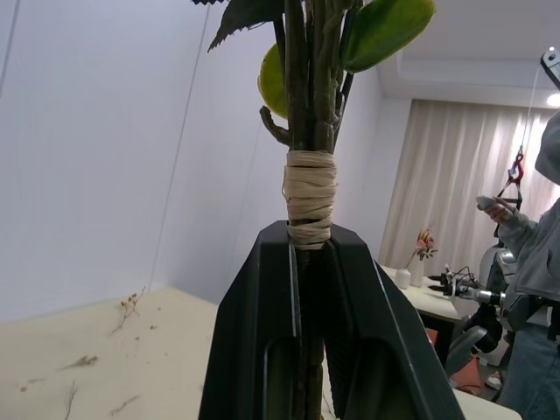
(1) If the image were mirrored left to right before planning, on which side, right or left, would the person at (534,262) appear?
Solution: left
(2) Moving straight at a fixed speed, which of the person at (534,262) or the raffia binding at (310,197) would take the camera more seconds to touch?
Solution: the person
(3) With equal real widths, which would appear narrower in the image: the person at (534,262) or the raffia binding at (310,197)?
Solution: the person
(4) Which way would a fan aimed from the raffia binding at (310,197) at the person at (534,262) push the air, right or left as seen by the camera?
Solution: right
